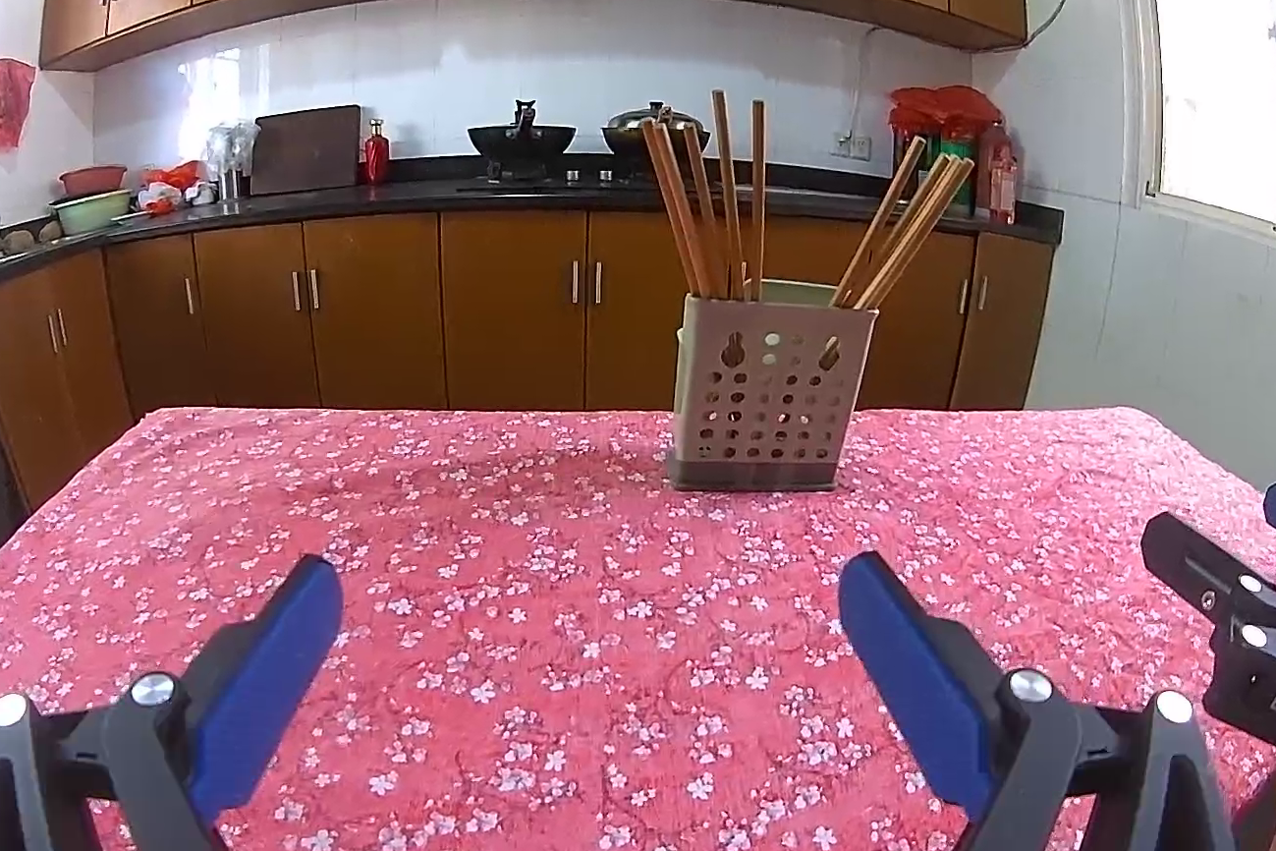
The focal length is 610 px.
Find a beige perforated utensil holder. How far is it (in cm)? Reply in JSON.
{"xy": [773, 371], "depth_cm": 40.1}
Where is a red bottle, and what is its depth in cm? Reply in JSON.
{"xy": [375, 154], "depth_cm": 183.4}
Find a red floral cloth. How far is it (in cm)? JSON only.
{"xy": [593, 762], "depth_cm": 22.2}
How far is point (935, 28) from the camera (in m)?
1.659
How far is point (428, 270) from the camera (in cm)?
152.1
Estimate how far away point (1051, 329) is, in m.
1.619
